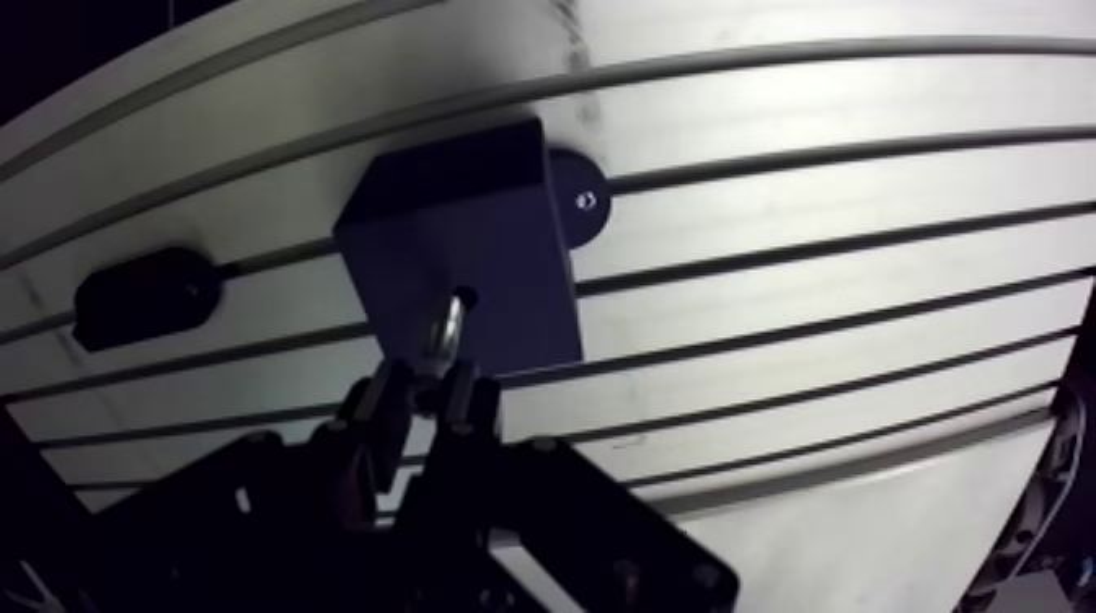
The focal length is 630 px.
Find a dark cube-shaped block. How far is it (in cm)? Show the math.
Position in the image: (447, 227)
Edges: (354, 282), (562, 238)
Span in pixels = √((562 − 354)² + (282 − 238)²) = 213 px
True span ≈ 7.4 cm
Depth = focal length × true span / span in pixels = 630 × 7.4 / 213 = 21.9 cm
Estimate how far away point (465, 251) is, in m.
0.21
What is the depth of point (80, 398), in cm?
34.5
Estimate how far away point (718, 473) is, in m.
0.39
